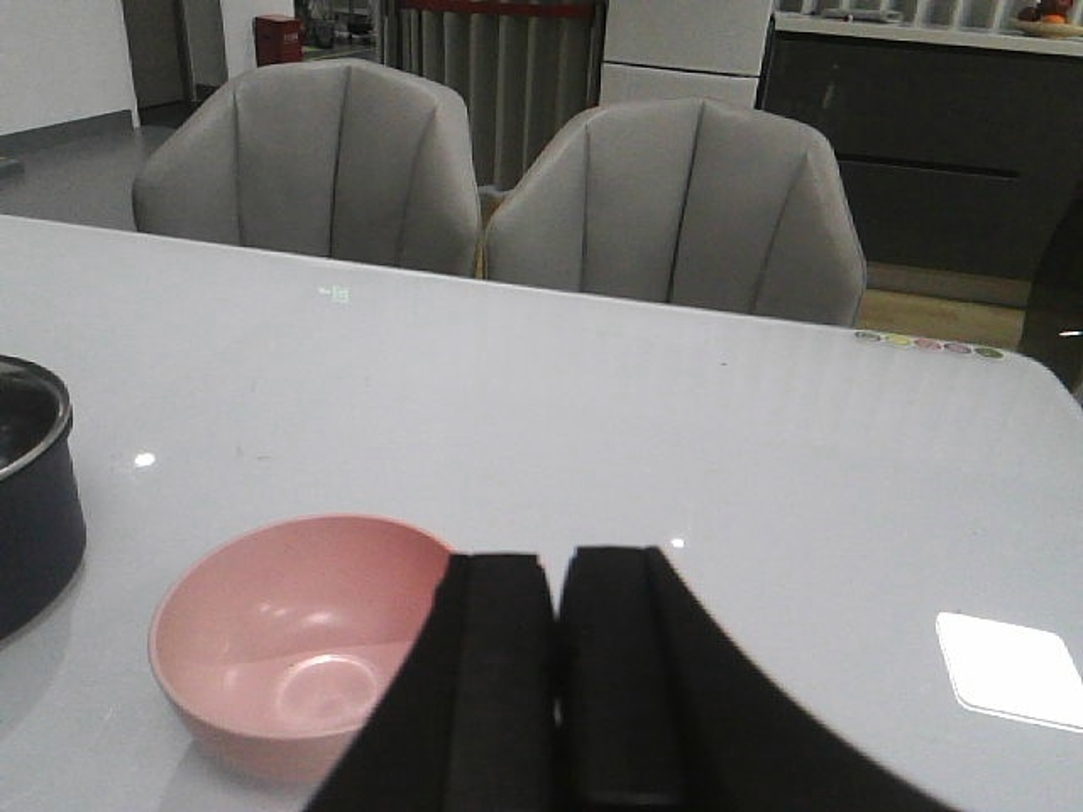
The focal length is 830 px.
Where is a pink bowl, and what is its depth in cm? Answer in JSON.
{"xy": [283, 635], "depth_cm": 39.4}
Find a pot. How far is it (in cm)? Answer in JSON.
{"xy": [43, 532], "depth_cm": 39.8}
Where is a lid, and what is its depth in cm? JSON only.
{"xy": [36, 405], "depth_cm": 46.9}
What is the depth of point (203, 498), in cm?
52.2
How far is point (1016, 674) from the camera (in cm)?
43.3
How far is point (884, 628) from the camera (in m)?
0.457
